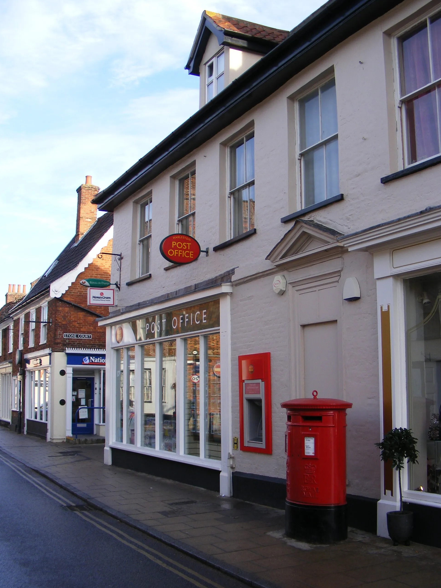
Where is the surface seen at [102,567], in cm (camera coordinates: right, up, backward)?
(-124, -289, -619)

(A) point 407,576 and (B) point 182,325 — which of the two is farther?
(B) point 182,325

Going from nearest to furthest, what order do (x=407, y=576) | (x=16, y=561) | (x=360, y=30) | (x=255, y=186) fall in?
(x=407, y=576), (x=16, y=561), (x=360, y=30), (x=255, y=186)

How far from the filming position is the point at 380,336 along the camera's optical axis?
7.18 m

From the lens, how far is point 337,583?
5.33 metres

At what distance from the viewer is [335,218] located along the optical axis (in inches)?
325

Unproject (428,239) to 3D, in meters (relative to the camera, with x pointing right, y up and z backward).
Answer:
(2.33, 0.62, -6.58)

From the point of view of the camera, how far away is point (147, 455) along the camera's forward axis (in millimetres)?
13361

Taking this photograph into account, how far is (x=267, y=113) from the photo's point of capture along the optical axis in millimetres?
10073

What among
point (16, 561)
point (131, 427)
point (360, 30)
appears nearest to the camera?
point (16, 561)

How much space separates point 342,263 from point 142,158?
733cm

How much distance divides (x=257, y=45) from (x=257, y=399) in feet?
23.3

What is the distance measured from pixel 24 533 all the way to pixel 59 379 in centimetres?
1535

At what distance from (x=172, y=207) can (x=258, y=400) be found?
5.54m

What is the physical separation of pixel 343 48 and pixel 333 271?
3.15m

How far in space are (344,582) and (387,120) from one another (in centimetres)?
537

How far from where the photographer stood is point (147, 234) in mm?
14697

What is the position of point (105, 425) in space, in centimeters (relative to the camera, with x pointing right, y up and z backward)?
(-354, -404, -1807)

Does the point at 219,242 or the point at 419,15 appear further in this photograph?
the point at 219,242

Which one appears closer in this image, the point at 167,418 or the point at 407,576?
the point at 407,576

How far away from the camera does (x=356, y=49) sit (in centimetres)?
807

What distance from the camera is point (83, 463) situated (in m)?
15.7

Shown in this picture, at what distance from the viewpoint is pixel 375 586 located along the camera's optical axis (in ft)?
17.2
